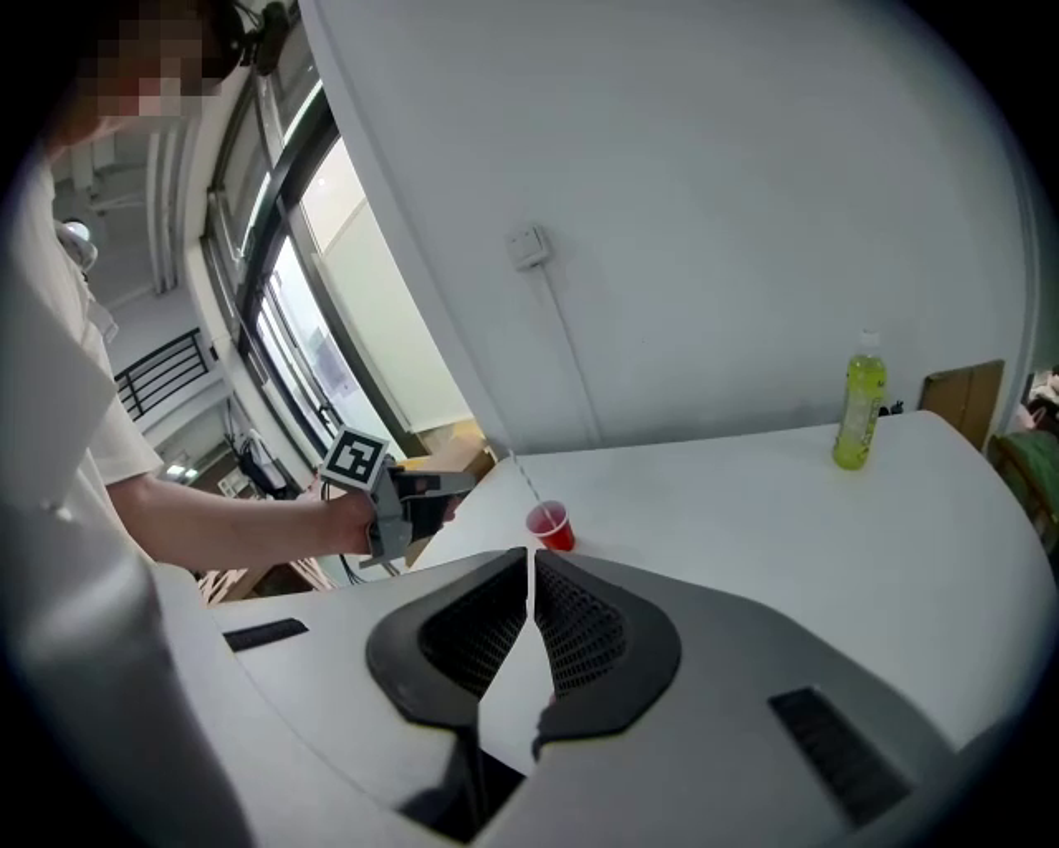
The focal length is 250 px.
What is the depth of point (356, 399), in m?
1.479
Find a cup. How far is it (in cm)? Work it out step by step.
Location: (550, 522)
Edge pixels: (535, 507), (573, 544)
Apparent size = sqrt((573 - 535)^2 + (544 - 507)^2) = 53 px
True size: about 8.7 cm
Depth = focal length * true size / apparent size = 250 * 8.7 / 53 = 41.0 cm
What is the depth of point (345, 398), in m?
1.522
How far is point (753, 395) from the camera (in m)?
0.484
